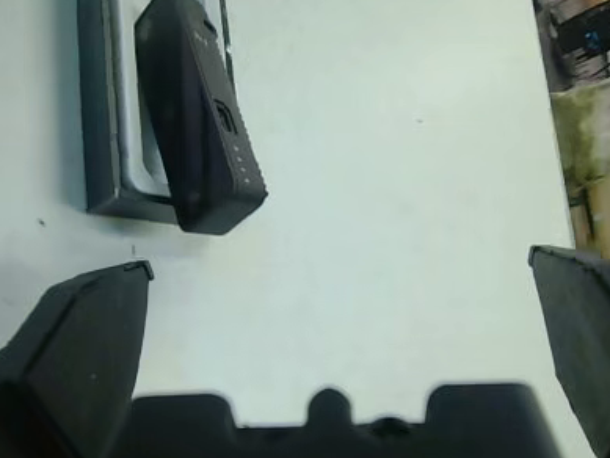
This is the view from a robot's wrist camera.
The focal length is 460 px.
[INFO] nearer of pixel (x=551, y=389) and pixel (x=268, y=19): pixel (x=268, y=19)
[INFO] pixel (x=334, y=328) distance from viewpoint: 0.23 meters
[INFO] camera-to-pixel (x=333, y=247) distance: 0.24 meters
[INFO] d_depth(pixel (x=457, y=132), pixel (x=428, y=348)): 0.11 meters
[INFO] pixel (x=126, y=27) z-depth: 0.16 meters
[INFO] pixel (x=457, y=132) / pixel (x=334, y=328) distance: 0.24 meters
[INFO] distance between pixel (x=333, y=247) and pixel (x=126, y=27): 0.13 meters
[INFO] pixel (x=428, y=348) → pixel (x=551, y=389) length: 0.23 meters
